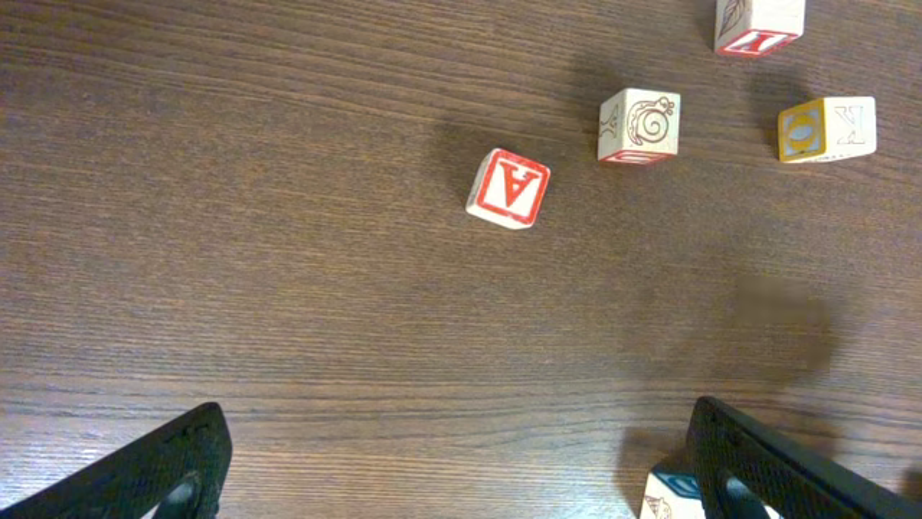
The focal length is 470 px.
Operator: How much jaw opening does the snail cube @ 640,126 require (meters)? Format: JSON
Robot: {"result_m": 0.040}
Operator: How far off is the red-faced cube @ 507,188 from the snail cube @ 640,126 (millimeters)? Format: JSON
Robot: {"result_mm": 75}
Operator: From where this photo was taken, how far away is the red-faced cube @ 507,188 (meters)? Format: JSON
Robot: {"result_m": 0.223}
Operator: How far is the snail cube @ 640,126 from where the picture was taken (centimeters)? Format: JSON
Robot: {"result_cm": 23.2}
